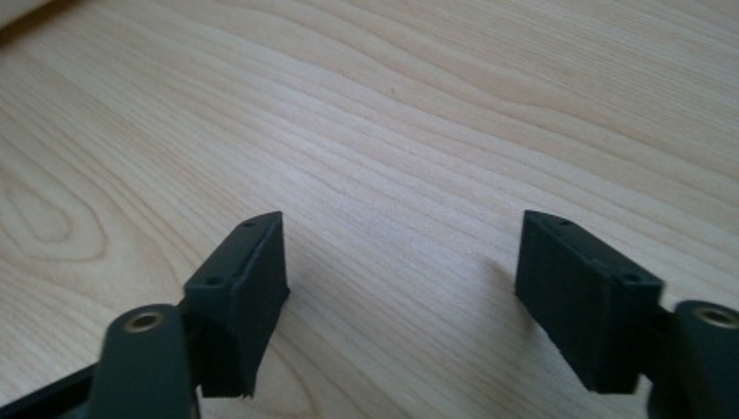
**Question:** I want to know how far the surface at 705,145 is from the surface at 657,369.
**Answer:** 0.113 m.

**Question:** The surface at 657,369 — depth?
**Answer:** 0.061 m.

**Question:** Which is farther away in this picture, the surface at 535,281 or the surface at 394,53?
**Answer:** The surface at 394,53.

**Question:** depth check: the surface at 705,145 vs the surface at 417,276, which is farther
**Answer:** The surface at 705,145.

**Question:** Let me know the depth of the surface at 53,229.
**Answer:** 0.115 m.

